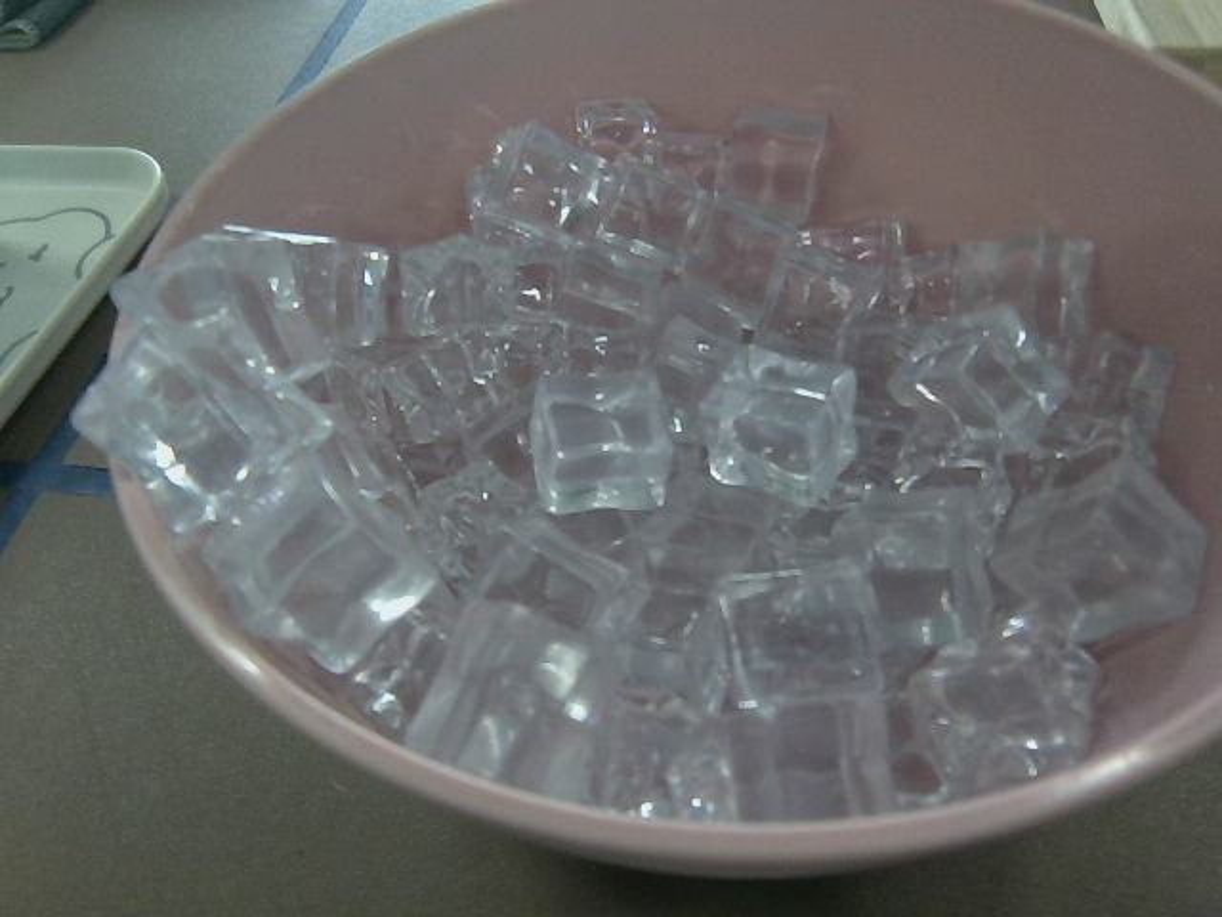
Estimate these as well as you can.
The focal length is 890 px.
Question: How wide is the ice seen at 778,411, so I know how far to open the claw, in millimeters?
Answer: 31 mm

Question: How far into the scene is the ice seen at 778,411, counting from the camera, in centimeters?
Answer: 17.3 cm

